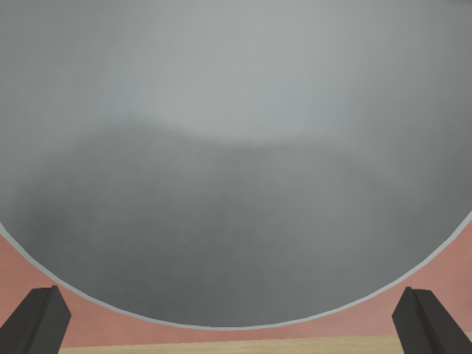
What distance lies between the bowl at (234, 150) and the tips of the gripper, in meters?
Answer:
~0.114 m
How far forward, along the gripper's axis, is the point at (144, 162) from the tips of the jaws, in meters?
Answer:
~0.101 m
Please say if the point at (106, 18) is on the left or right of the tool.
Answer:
left
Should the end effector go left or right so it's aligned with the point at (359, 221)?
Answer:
right
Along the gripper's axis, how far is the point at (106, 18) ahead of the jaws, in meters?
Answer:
~0.092 m
